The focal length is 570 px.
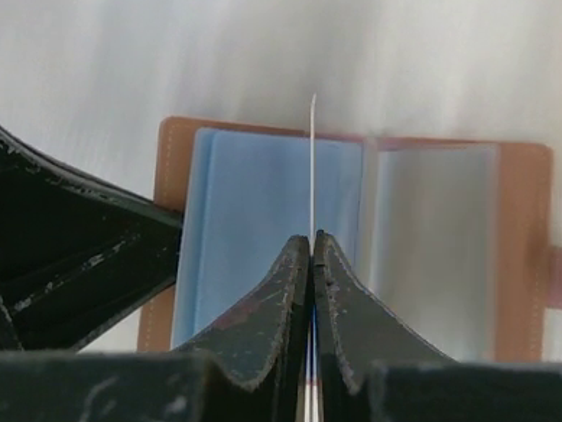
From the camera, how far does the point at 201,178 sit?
225 millimetres

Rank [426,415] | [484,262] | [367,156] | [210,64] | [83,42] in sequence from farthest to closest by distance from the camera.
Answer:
[83,42], [210,64], [367,156], [484,262], [426,415]

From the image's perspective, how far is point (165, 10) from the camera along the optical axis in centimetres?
27.4

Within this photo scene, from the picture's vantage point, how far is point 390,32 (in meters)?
0.23

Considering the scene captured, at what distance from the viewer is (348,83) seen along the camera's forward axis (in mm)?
240

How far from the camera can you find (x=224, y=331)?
0.287 feet

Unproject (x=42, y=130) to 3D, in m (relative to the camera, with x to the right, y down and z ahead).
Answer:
(-0.121, -0.041, 0.296)

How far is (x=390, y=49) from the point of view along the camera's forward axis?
23.4cm

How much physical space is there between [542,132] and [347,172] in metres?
0.08

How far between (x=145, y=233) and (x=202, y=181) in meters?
0.03

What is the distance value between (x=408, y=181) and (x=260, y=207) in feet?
0.20

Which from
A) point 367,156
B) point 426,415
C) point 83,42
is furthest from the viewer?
point 83,42

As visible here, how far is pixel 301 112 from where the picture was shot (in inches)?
9.73

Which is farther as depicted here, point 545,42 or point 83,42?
point 83,42

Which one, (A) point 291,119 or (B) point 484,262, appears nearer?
(B) point 484,262

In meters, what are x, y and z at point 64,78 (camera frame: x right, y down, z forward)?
(-0.110, -0.068, 0.293)

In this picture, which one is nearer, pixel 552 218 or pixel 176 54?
pixel 552 218

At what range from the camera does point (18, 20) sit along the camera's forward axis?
30.5 centimetres

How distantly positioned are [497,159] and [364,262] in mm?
66

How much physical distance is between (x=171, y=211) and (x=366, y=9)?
119 millimetres

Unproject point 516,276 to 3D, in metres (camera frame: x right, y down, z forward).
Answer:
(0.088, 0.025, 0.206)

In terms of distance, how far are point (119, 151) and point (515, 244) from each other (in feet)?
0.61

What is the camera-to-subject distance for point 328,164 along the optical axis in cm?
22.9
